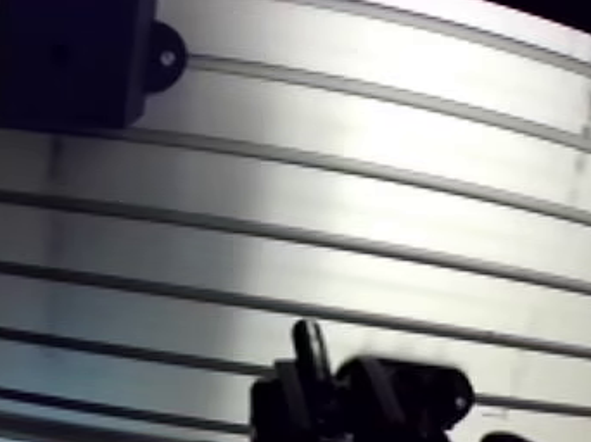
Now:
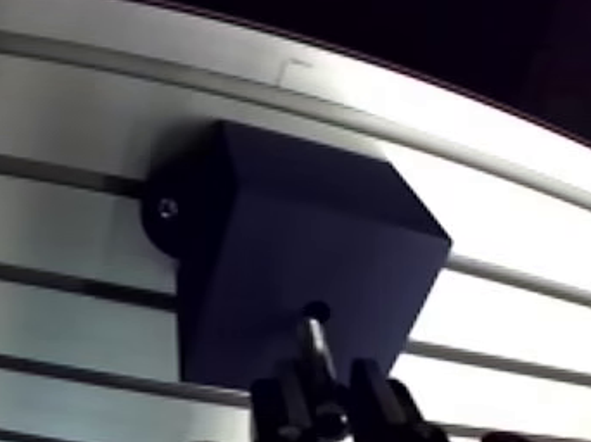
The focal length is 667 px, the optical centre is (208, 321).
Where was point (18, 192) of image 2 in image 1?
out of view
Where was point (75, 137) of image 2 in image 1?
out of view
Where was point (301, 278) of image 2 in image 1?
[48, 28]
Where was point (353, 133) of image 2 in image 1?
out of view
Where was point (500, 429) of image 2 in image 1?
[340, 233]
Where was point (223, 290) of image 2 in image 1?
[4, 45]
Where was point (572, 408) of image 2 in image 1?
[413, 212]
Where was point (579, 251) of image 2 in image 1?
[348, 47]
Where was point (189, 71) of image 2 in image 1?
out of view
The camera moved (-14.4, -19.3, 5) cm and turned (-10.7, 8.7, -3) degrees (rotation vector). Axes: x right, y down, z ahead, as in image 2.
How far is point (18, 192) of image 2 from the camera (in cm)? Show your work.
Same point in image 1: out of view, so can't triangulate
Depth by eye ≈ 25.9 cm
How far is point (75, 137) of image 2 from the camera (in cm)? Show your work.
Same point in image 1: out of view, so can't triangulate
Depth by eye ≈ 24.8 cm
